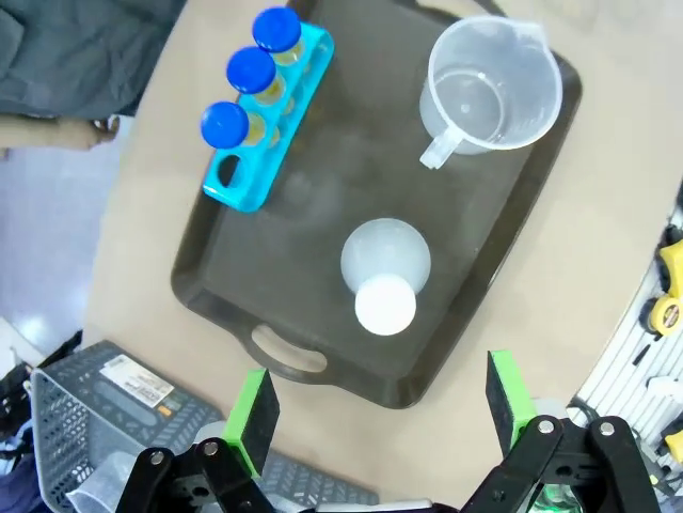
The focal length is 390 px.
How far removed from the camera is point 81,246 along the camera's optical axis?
143.1 cm

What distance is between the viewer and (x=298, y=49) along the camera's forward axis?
27.8 cm

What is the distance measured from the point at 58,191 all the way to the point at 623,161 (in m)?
1.92

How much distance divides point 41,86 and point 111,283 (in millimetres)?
259

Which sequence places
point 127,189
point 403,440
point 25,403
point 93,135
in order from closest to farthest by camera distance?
point 127,189, point 403,440, point 93,135, point 25,403

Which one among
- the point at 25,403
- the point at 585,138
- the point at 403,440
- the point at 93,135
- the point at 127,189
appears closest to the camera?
the point at 585,138

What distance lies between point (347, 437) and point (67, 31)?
55.7cm

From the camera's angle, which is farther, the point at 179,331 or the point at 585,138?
the point at 179,331

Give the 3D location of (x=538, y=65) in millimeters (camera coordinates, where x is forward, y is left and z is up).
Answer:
(230, -140, 141)

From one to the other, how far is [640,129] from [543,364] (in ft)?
0.94

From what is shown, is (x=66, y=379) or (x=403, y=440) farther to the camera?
(x=403, y=440)

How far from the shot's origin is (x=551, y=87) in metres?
0.23

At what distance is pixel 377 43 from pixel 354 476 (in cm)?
49.2

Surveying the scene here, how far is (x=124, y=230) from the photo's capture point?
0.41 meters

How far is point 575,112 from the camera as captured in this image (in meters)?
0.30

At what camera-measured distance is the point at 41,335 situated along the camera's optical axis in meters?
1.57

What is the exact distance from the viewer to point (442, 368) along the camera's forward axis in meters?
0.40

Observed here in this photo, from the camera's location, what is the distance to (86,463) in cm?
49.6

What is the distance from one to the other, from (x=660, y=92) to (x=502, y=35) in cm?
25.7

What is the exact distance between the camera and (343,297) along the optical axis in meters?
0.39

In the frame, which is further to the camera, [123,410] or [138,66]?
[138,66]

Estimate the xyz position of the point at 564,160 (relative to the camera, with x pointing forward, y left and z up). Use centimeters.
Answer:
(33.7, -22.1, 10.2)

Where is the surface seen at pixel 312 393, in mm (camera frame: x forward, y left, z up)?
(421, 36, -148)
